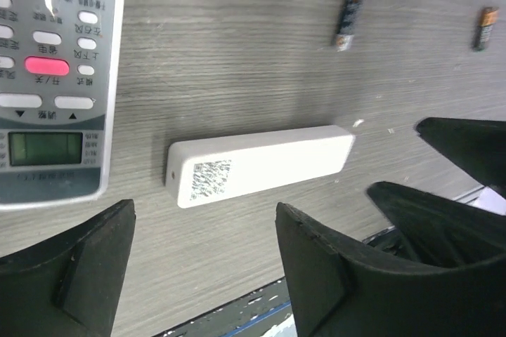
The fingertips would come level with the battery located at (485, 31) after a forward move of twenty centimetres.
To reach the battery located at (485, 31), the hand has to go right.
